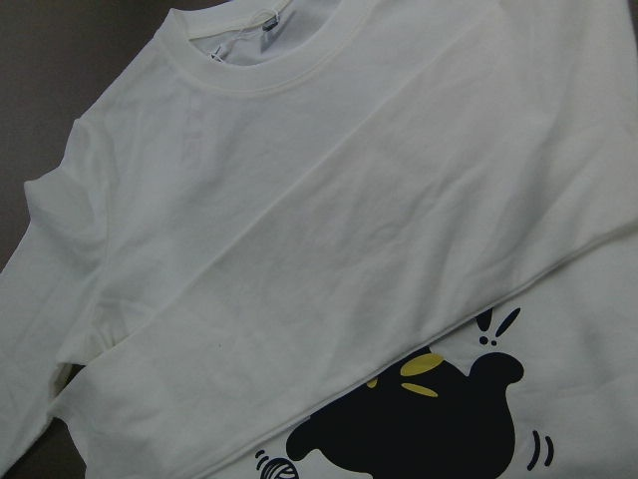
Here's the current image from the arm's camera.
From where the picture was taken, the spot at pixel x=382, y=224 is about 12.2 in away.
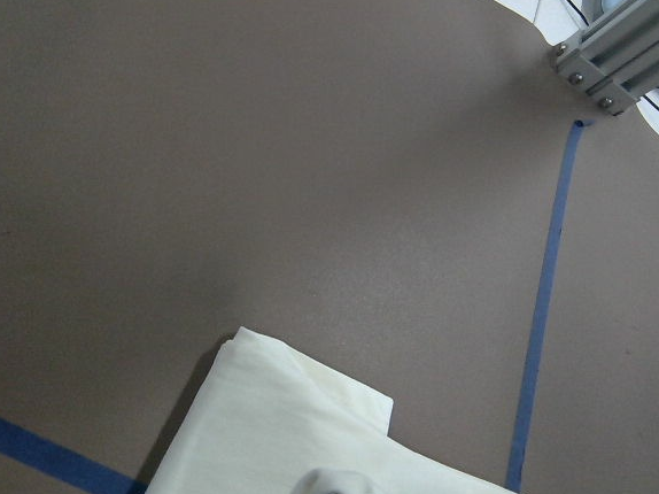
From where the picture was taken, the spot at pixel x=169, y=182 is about 9.8 in away.
